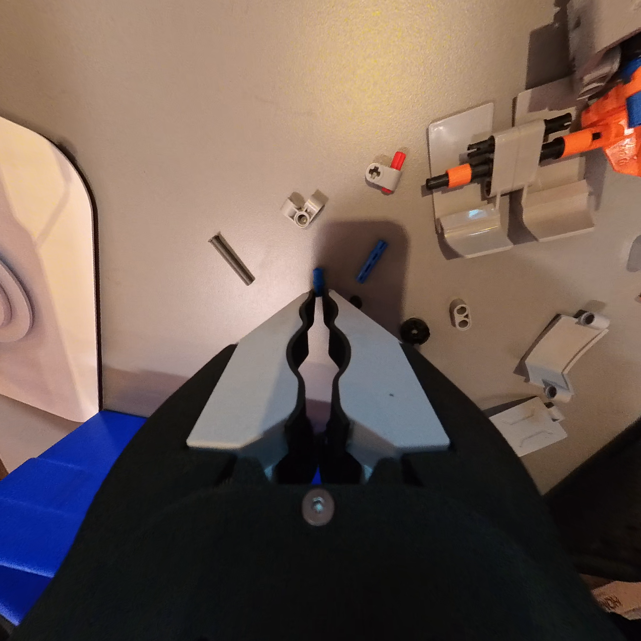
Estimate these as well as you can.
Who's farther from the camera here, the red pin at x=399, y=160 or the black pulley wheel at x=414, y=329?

The black pulley wheel is further away.

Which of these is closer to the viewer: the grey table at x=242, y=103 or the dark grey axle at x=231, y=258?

It's the grey table.

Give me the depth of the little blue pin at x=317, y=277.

Estimated at 14.4 cm.

